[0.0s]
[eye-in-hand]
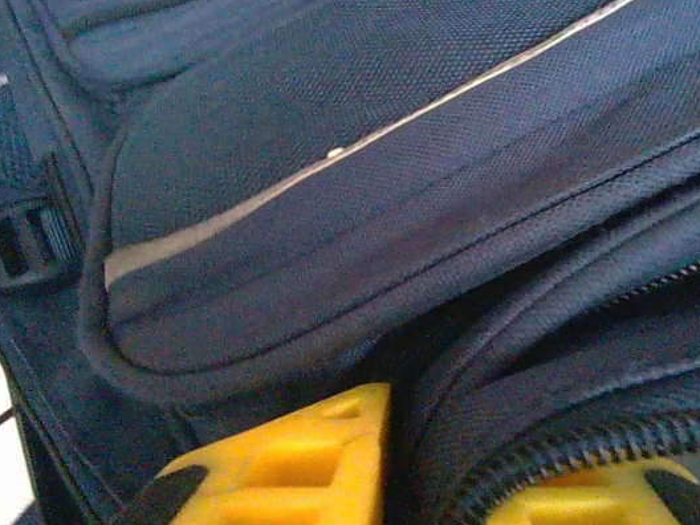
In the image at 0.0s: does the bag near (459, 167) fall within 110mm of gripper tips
Yes

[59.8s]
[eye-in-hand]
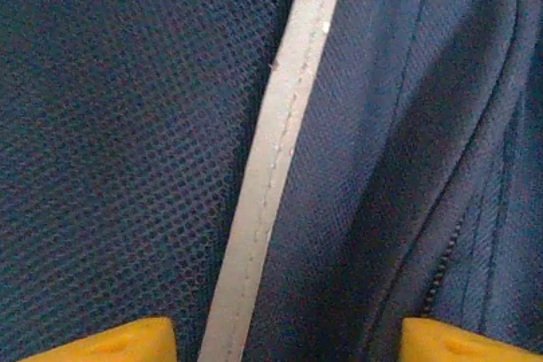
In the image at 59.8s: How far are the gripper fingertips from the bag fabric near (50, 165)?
61mm

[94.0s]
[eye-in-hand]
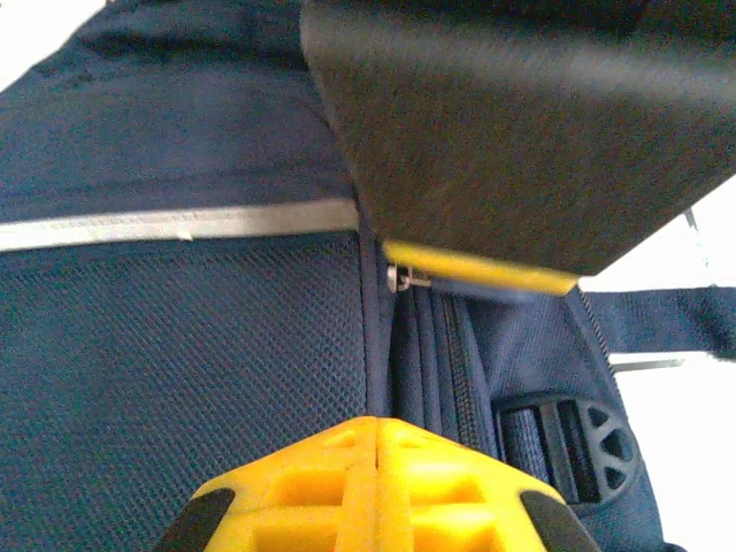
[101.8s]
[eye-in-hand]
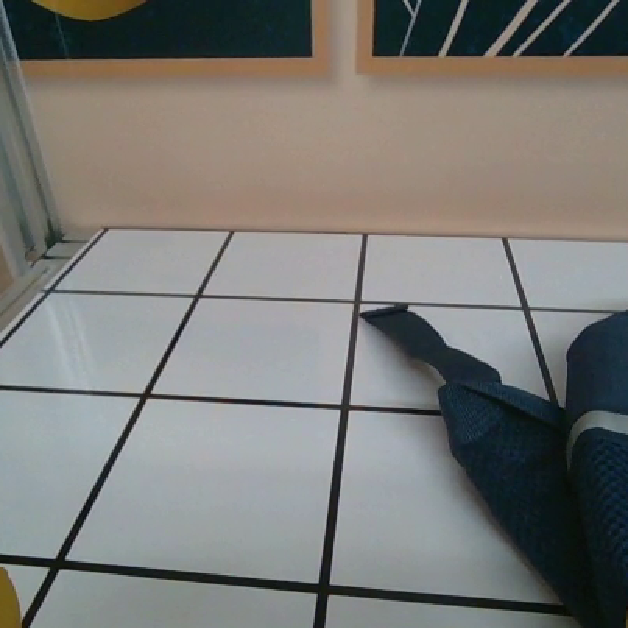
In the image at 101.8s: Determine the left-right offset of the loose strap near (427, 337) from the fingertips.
Right: 60mm

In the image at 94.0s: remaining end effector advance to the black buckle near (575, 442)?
22mm

